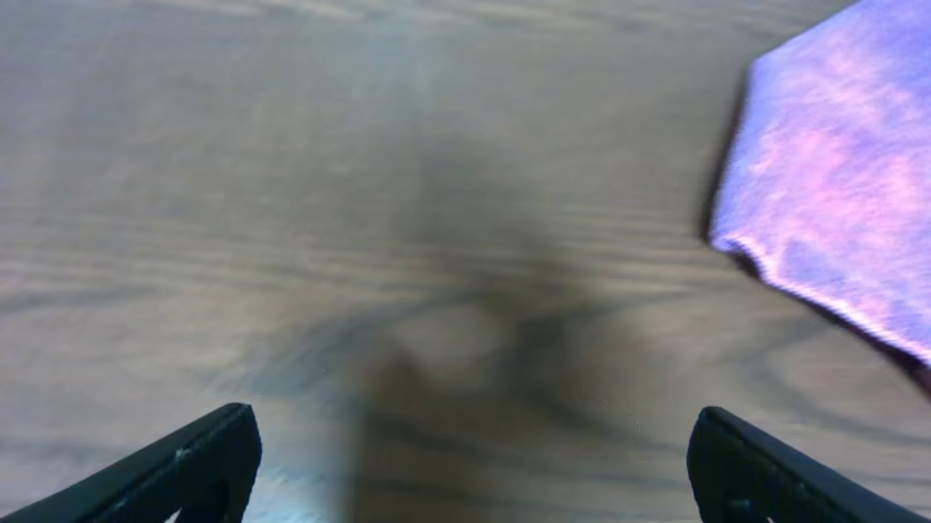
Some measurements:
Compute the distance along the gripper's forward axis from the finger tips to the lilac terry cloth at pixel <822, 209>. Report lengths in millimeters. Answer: 151 millimeters
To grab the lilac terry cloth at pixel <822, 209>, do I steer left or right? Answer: Right
